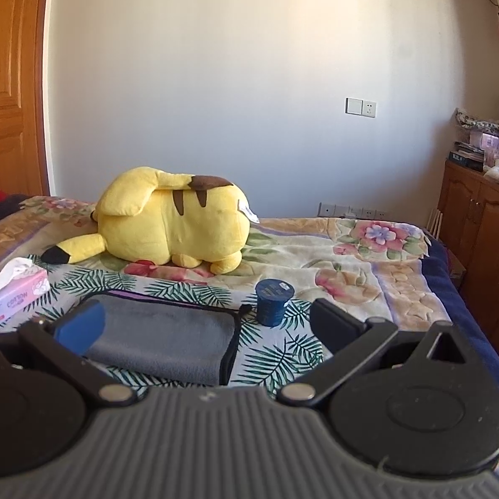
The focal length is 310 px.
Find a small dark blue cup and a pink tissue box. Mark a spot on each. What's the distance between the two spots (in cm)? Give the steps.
Small dark blue cup: pixel (271, 299), depth ≈ 50.2 cm
Pink tissue box: pixel (11, 293), depth ≈ 48.5 cm
Gap in the image plane ≈ 47.2 cm
Depth gap = 50.2 - 48.5 = 1.7 cm
Total distance = √(gap in the image plane² + depth gap²) = √(47.2² + 1.7²) = 47.2 cm
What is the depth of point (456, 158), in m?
1.275
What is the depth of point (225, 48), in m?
1.459
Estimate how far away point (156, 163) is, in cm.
179.1
